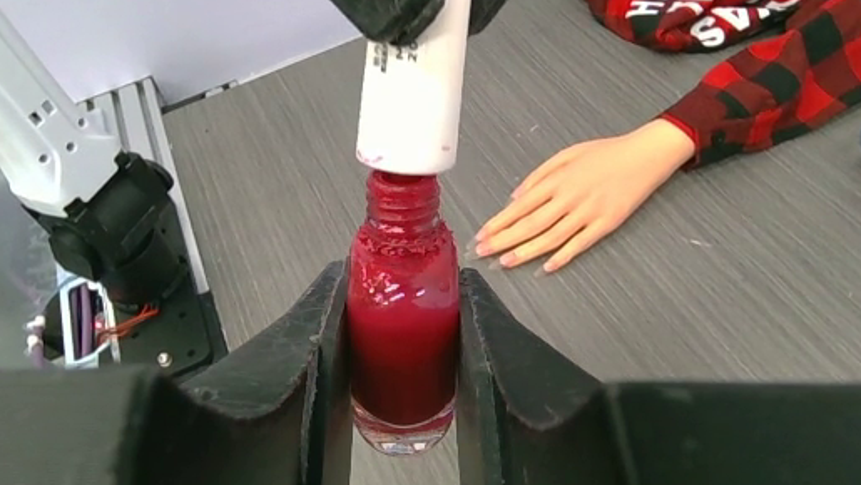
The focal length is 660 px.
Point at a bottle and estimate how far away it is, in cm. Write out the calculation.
Position in the image: (405, 256)
Edges: (346, 312), (458, 312)
Size in pixels = 458 − 346 = 112 px
True size ≈ 1.9 cm
Distance = focal length × true size ÷ size in pixels = 660 × 1.9 ÷ 112 = 11.2 cm
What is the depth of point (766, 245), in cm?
51.2
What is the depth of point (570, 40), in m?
0.71
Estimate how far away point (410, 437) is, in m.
0.12
